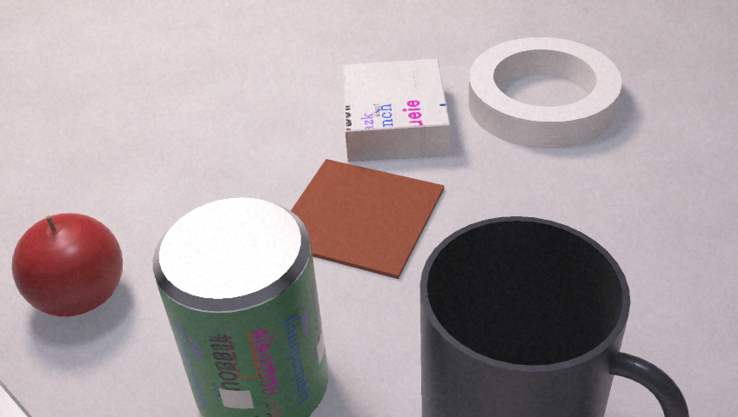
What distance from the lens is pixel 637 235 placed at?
538 millimetres

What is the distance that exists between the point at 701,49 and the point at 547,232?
382 millimetres

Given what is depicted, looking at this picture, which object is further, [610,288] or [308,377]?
[308,377]

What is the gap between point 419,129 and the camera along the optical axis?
589mm

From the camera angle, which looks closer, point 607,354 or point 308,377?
point 607,354

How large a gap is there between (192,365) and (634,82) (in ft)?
1.392

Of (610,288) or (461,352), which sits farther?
(610,288)

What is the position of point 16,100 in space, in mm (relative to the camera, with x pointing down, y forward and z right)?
(-88, 687, -287)

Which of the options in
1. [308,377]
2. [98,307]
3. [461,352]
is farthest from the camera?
[98,307]

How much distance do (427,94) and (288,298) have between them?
0.903 feet

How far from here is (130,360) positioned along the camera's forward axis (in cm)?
48.6

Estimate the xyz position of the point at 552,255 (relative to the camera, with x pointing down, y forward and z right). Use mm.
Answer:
(22, 398, 86)

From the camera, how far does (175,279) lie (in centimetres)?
37.9

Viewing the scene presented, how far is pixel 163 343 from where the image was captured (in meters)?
0.493

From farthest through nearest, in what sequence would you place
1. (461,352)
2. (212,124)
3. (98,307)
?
(212,124) → (98,307) → (461,352)

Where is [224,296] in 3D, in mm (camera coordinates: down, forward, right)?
(39, 370, -64)

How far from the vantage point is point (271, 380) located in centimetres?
40.8

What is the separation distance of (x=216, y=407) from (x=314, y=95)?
31.1cm

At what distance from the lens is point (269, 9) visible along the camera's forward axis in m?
0.775

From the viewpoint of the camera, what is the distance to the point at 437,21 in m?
0.745

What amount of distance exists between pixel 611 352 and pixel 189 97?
44.0 cm

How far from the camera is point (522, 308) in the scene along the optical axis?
1.412 feet

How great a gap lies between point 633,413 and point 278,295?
20.3 centimetres
